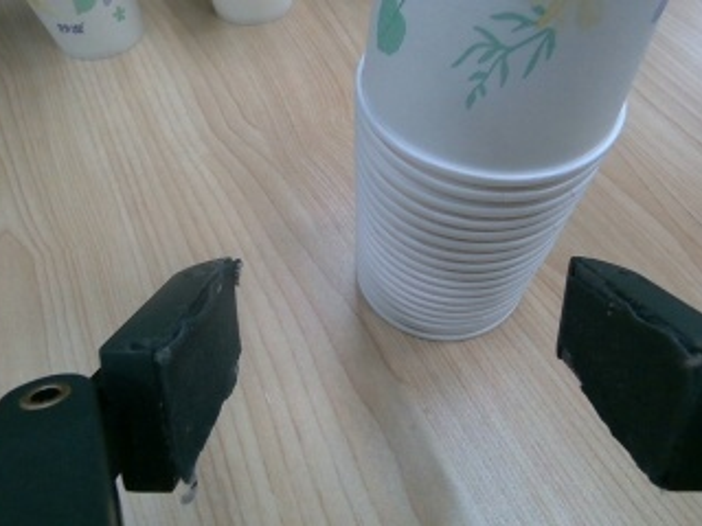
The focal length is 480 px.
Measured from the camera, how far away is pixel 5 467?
0.054m

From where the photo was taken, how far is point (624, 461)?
0.164 metres

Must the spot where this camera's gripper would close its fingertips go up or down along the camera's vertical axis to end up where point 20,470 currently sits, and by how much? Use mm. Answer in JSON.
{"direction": "down", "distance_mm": 17}

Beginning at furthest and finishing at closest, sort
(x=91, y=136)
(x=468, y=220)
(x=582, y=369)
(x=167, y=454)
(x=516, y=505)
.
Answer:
(x=91, y=136)
(x=516, y=505)
(x=468, y=220)
(x=582, y=369)
(x=167, y=454)

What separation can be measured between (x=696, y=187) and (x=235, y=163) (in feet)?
0.755

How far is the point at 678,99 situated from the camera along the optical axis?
26.5cm

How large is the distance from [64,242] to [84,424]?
0.188m

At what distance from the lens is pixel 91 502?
0.049 m

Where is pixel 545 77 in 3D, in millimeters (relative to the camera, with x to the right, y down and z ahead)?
(37, -36, 91)

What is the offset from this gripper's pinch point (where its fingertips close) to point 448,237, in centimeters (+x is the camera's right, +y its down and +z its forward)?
(1.6, -1.3, 2.0)

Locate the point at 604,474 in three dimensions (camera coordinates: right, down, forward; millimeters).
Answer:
(88, 73, 162)

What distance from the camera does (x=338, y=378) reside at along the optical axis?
0.183m

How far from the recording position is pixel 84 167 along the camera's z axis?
243 millimetres

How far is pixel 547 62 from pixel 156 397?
8.8 centimetres

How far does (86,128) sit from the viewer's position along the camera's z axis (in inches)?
10.19

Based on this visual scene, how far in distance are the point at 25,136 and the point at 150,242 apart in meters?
0.107

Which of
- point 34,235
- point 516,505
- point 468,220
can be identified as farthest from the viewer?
point 34,235

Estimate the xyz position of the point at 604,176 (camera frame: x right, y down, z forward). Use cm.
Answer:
(12.7, -4.3, 23.5)

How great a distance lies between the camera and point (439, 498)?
0.159 meters

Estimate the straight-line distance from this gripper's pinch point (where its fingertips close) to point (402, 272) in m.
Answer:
0.047

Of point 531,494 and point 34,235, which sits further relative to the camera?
point 34,235

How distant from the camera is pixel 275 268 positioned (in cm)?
20.9

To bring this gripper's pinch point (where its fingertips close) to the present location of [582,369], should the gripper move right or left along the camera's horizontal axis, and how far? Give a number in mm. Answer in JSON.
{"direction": "right", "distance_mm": 34}

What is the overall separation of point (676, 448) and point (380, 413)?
0.117 metres

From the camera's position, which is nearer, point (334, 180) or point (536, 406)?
point (536, 406)

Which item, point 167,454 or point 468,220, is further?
point 468,220

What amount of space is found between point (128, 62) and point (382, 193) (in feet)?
0.766
